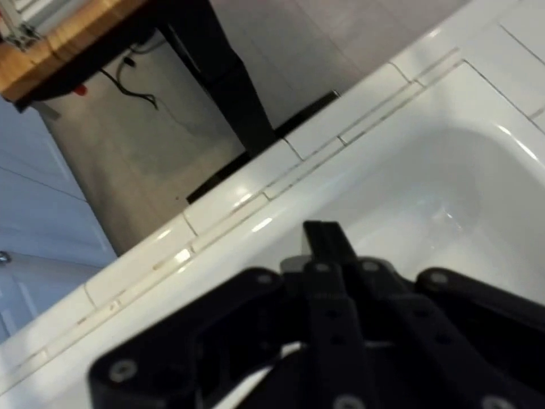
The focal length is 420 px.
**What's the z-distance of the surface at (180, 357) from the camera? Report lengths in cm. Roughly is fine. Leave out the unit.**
9

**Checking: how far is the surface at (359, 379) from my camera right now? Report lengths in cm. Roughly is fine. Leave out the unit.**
8

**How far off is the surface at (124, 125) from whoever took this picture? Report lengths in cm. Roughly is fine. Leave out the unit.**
156

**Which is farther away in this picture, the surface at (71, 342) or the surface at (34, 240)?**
surface at (34, 240)

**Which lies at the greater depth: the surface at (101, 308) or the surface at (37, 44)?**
surface at (37, 44)

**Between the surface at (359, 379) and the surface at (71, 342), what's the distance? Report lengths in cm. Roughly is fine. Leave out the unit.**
51

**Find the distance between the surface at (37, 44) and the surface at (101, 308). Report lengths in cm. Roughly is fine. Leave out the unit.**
42

